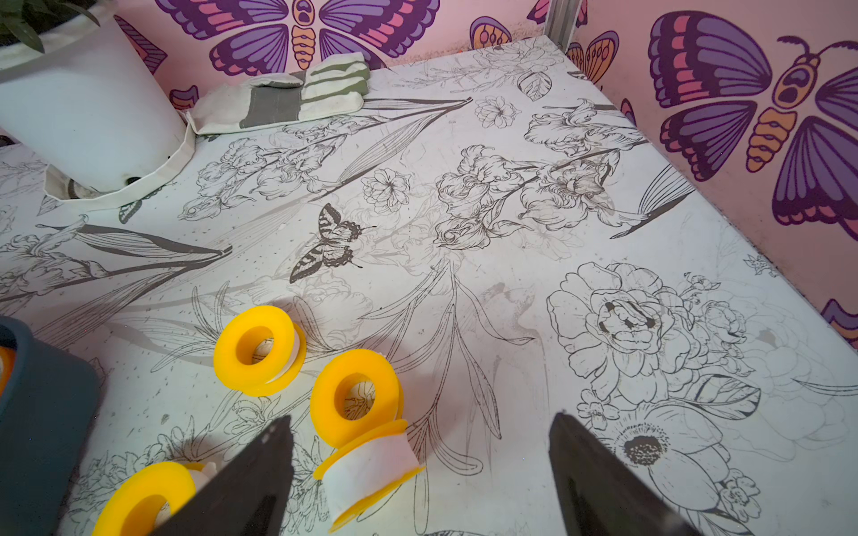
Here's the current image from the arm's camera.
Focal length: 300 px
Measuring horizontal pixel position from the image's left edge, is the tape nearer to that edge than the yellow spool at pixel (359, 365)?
yes
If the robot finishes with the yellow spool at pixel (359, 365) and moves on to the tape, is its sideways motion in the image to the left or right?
left
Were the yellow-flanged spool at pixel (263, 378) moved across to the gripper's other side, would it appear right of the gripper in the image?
yes
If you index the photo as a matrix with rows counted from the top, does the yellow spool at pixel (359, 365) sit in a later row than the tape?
no
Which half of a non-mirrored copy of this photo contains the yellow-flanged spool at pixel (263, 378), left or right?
left
